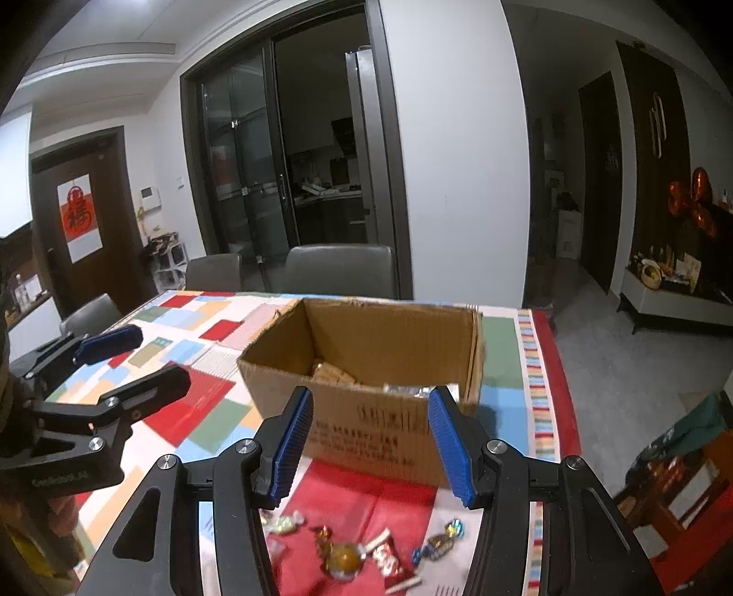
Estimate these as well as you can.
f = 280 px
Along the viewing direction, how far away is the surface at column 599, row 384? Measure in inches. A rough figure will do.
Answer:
45 in.
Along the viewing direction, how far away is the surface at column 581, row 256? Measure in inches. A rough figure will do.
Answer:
102 in.
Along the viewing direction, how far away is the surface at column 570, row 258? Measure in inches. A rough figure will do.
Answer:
109 in.
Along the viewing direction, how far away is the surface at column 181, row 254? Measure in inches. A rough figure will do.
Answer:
77 in.
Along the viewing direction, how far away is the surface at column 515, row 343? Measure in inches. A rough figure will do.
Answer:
19 in.
